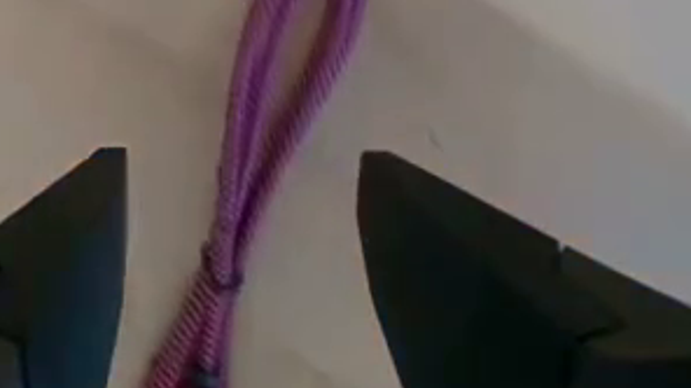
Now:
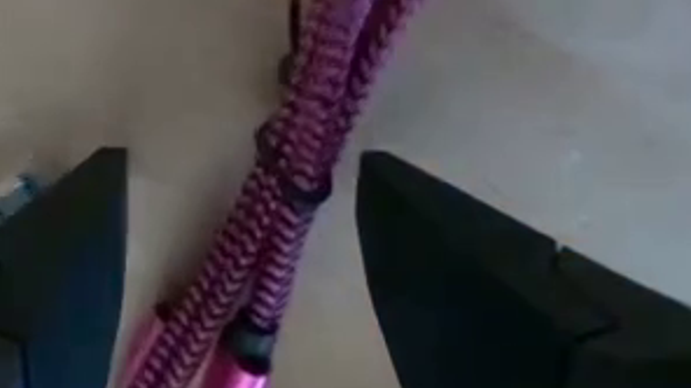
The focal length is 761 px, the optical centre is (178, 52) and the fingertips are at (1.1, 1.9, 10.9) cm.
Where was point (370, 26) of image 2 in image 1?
[254, 188]
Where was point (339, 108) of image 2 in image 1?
[238, 233]
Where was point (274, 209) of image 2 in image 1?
[209, 295]
